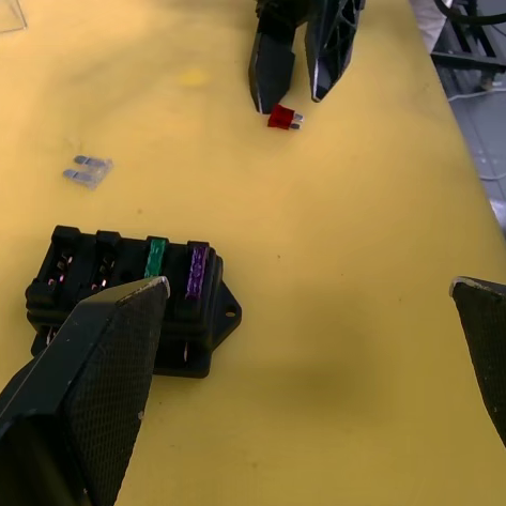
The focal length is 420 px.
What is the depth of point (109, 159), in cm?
21.5
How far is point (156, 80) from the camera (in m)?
0.25
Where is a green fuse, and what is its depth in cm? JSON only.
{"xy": [153, 267], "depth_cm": 14.8}
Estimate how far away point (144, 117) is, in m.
0.23
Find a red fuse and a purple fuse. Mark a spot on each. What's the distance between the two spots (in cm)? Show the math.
Red fuse: at (284, 118), depth ≈ 24.0 cm
Purple fuse: at (198, 262), depth ≈ 14.7 cm
Difference in the image plane ≈ 8.8 cm
Depth difference = 24.0 − 14.7 = 9.3 cm
Distance = √(difference in the image plane² + depth difference²) = √(8.8² + 9.3²) = 12.8 cm
